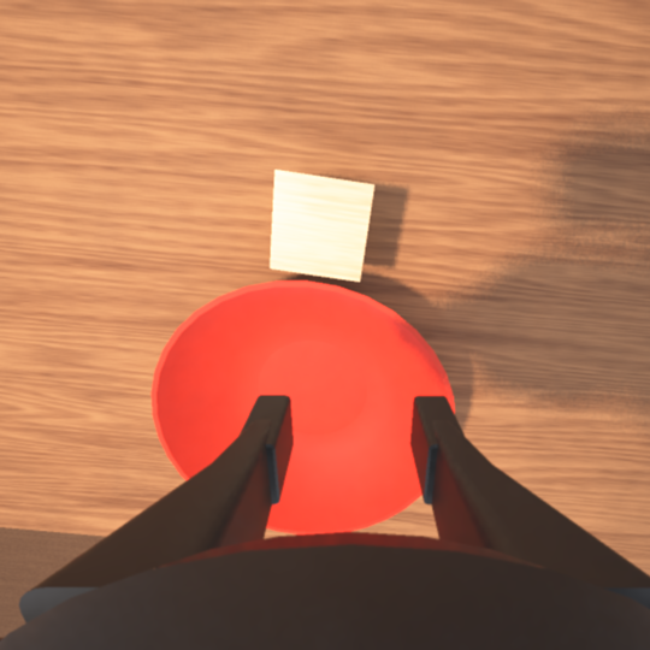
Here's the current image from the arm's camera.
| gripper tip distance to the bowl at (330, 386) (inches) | 5.7 |
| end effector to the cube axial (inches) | 3.4 |
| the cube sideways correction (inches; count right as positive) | -0.6 |
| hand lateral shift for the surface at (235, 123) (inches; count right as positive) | -2.6 |
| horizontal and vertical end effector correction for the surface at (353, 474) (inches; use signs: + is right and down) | [0.0, 5.1] |
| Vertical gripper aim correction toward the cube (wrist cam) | up |
